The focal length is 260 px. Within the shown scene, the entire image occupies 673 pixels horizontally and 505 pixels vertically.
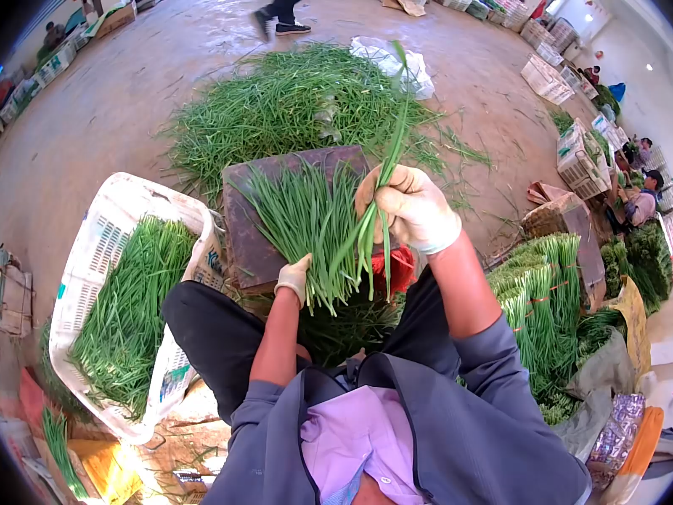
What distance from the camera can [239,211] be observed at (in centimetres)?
66.3

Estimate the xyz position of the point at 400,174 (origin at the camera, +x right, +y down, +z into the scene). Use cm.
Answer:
(6.8, -8.4, 26.3)

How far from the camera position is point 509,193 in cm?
120.0

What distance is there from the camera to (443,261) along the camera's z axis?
0.320m

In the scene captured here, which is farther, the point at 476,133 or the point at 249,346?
the point at 476,133

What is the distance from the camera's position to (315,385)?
395 mm

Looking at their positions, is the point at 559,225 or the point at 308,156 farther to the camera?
the point at 559,225

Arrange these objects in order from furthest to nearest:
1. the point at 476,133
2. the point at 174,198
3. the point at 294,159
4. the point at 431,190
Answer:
the point at 476,133
the point at 294,159
the point at 174,198
the point at 431,190

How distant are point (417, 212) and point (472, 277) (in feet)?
0.441

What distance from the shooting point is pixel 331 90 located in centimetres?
94.0

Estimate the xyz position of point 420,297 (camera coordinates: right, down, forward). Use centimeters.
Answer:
(19.5, 10.5, 57.6)

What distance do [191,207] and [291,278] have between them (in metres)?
0.316

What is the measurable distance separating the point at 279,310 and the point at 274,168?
0.421 m

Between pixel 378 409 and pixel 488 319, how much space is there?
21.0 centimetres

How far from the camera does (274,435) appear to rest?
246mm

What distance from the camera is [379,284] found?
0.888m

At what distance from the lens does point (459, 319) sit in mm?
342

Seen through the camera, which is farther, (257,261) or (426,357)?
(257,261)

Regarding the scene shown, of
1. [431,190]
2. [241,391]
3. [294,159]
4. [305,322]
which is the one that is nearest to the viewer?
[431,190]

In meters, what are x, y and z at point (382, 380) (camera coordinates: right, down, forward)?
(0.070, 0.203, 0.369)

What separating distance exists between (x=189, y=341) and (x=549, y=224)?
147.2 cm

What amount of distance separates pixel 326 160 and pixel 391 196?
55.5 centimetres

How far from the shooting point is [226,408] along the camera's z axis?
0.414 metres
